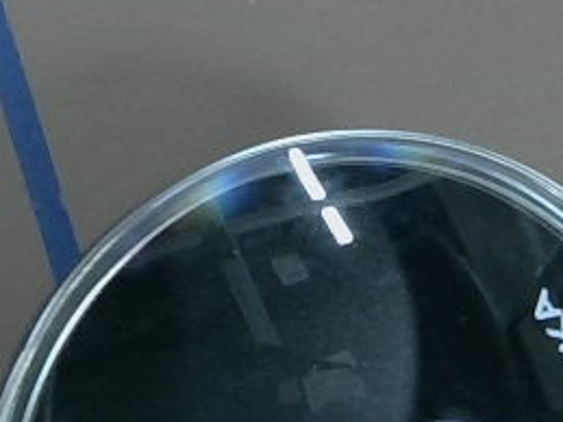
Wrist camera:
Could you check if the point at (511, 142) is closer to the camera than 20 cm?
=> No.
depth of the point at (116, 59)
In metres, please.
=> 0.315 m.
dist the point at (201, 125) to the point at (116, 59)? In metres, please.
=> 0.034 m.
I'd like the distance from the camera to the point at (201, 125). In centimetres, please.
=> 32.1 cm.
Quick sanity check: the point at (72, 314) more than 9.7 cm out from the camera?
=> Yes.
